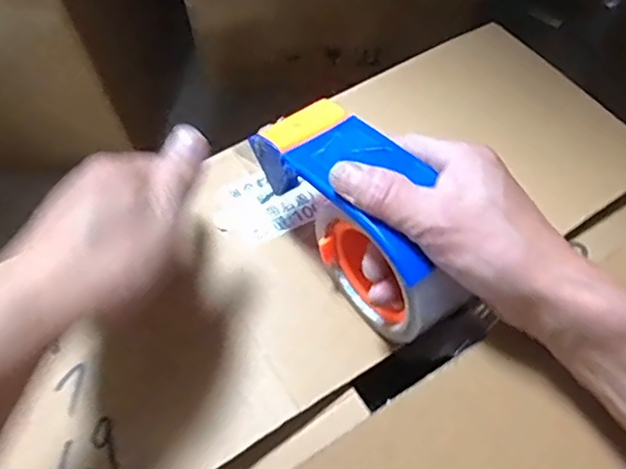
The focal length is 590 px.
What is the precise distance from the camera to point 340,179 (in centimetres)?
31.8

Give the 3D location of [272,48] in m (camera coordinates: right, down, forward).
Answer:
(-0.059, -0.280, 0.887)

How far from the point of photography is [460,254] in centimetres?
29.3

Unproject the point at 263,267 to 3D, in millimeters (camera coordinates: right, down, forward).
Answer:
(-33, 22, 411)

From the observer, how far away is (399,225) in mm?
306

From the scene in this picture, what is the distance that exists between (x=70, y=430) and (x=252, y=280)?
0.446ft

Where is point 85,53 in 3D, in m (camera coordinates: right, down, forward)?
(-0.265, -0.214, 0.711)

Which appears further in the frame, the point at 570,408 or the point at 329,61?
the point at 329,61

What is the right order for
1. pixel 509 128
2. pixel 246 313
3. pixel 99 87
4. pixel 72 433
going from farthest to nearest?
1. pixel 99 87
2. pixel 509 128
3. pixel 246 313
4. pixel 72 433

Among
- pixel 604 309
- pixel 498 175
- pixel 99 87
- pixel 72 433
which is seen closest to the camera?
pixel 604 309

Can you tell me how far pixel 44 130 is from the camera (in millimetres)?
854

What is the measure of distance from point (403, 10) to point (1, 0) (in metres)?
0.50

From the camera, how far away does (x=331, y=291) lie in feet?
1.32

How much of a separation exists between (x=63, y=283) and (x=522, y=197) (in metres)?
0.23

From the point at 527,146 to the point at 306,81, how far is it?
1.676ft

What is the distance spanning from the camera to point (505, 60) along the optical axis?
504mm

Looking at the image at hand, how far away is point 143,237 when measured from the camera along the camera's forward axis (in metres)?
0.28

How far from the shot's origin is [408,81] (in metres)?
0.51

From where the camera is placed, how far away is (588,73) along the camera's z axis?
1.19 meters

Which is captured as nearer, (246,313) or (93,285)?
(93,285)

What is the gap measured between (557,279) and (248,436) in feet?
0.66

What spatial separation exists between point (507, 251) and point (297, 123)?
156 millimetres

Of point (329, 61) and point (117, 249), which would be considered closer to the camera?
point (117, 249)
